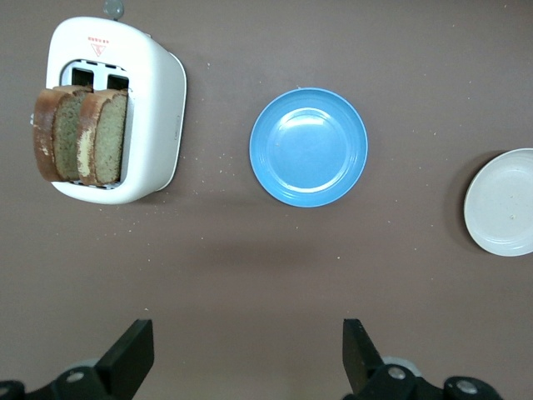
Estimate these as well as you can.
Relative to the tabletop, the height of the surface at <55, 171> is 220 mm.
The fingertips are 421 mm off the tabletop.
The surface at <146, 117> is 156 mm above the tabletop.
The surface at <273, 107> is 19 mm above the tabletop.
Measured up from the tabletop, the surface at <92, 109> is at 230 mm.
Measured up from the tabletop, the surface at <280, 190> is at 16 mm.
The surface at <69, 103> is 203 mm above the tabletop.
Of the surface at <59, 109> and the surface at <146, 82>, the surface at <59, 109> is higher.
